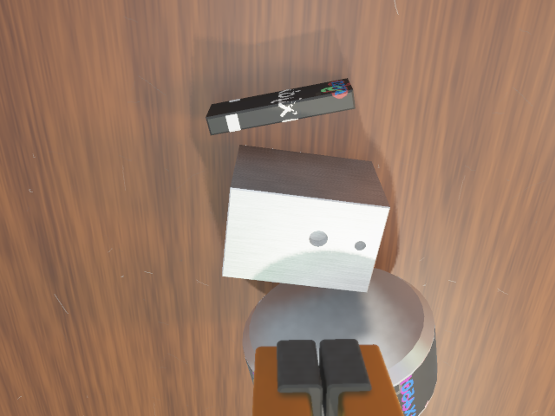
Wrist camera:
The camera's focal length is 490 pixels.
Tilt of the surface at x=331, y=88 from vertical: 0°
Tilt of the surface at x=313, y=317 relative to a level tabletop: 90°
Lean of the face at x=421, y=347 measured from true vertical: 25°
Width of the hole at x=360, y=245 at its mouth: 0.5 cm
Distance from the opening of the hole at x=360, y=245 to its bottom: 0.4 cm
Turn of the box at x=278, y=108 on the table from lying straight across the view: 11°
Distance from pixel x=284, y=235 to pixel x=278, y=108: 5.1 cm
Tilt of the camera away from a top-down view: 28°
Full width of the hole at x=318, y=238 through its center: 0.8 cm
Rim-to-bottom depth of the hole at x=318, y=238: 0.5 cm
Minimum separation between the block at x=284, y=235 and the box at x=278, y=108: 1.3 cm
